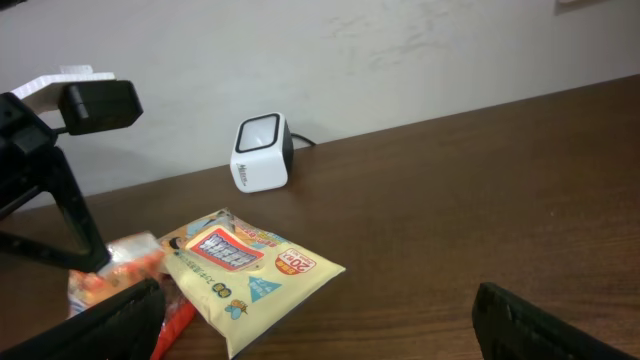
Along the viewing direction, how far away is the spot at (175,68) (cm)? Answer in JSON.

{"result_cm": 58.4}

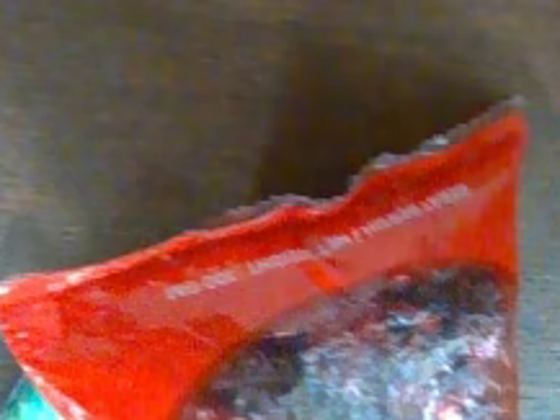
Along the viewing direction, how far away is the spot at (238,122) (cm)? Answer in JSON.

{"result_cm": 18.8}

